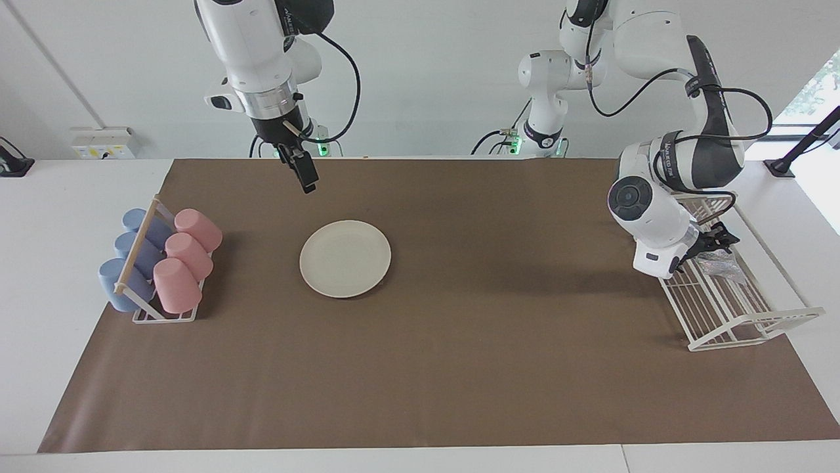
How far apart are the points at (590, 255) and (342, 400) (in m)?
0.703
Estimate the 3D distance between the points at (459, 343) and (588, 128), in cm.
151.3
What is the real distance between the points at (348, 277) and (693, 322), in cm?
81.6
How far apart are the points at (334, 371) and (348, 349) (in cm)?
5.5
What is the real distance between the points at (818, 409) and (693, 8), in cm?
142.1
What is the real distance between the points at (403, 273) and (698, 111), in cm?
67.5
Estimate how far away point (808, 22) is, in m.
1.586
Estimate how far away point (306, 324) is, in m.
0.929
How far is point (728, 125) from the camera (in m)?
0.604
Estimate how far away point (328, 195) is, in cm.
115.8
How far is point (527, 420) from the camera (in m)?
0.818
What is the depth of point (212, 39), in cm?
49.5
